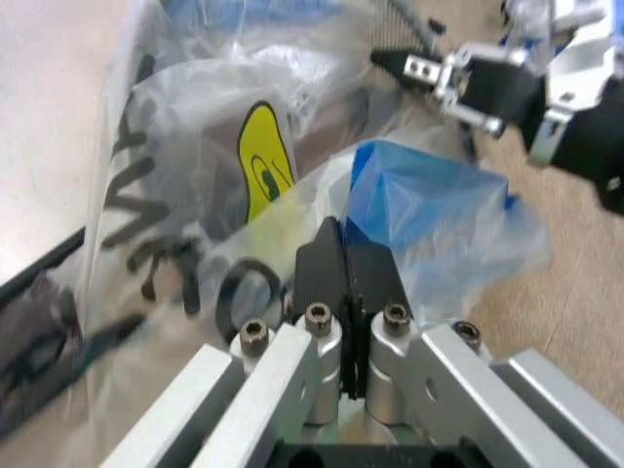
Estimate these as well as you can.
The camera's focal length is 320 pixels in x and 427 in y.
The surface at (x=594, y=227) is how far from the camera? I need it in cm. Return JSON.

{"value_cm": 74.0}

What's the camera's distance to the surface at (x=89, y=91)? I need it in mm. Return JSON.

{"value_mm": 380}

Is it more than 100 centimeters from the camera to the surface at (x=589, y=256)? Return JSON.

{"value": false}

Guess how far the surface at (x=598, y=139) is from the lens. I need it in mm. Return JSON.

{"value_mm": 194}

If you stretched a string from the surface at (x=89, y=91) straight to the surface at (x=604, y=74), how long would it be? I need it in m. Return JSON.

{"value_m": 0.487}

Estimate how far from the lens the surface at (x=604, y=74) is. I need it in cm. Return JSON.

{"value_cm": 18.9}

